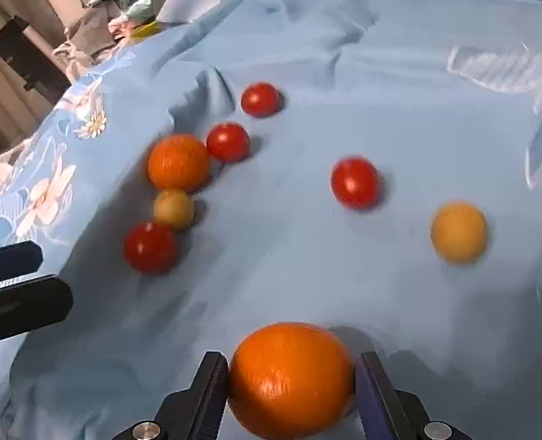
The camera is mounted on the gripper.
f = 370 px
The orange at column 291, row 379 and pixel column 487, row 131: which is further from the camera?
Pixel column 487, row 131
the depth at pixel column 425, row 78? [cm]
Approximately 22.7 cm
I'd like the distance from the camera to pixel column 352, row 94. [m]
Approximately 0.256 m
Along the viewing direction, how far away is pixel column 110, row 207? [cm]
Approximately 22.0 cm
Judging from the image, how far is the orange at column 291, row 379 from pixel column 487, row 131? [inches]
Approximately 7.6 in
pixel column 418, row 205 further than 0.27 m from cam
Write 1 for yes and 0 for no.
0
